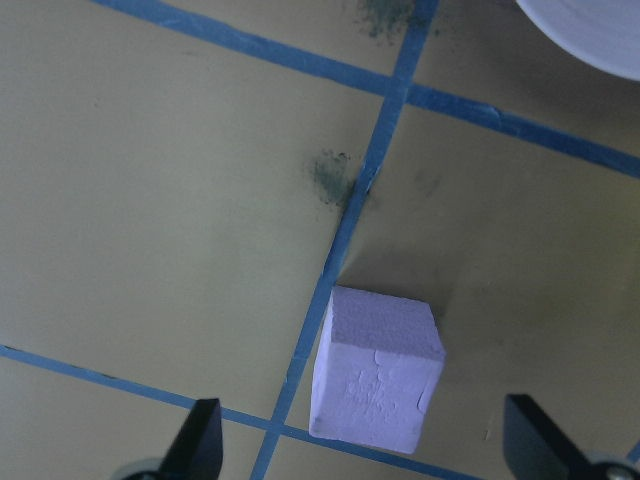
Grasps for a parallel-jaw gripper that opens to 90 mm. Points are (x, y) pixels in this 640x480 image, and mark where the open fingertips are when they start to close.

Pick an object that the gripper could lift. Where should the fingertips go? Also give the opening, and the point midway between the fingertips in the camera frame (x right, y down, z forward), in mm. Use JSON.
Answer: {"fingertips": [[299, 355], [439, 384]], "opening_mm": 81, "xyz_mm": [25, 75, 262]}

